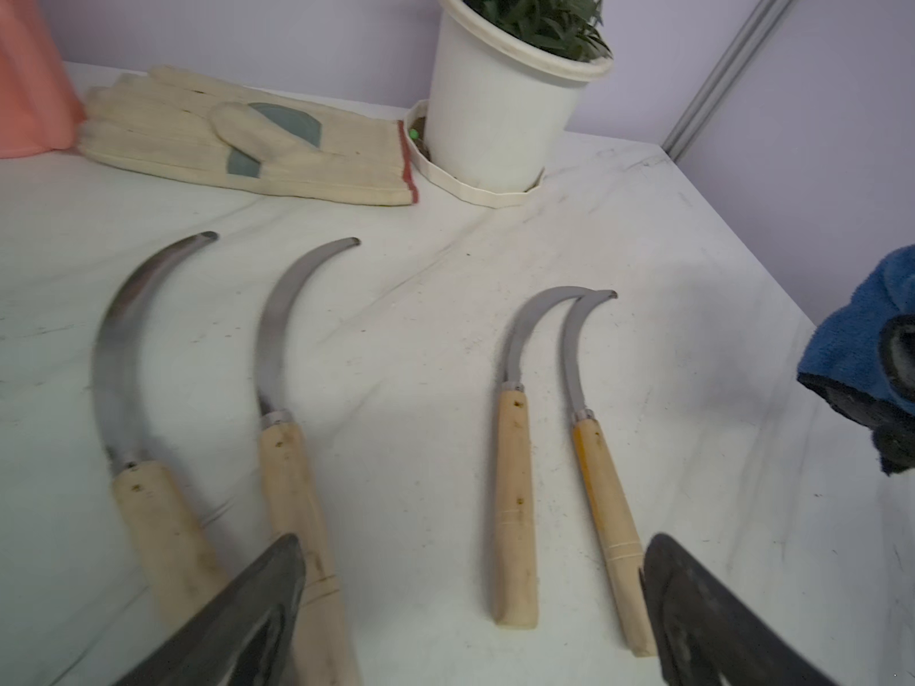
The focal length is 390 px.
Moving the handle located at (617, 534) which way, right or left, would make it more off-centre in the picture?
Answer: right
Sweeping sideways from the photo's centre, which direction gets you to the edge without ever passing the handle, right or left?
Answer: left
